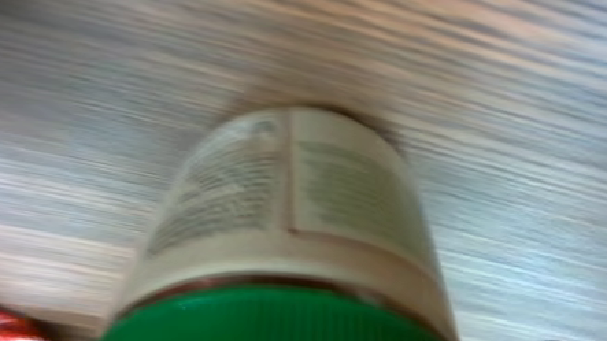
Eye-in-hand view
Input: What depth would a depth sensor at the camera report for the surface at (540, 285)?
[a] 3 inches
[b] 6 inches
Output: b
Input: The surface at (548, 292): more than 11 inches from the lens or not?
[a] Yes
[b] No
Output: b
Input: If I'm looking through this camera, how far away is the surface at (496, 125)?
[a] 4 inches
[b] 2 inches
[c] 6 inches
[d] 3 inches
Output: a
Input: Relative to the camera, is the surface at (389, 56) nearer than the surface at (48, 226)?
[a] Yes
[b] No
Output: a
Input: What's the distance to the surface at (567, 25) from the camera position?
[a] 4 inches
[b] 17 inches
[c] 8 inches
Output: a
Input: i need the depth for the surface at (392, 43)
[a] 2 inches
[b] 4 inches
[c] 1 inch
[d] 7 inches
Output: b
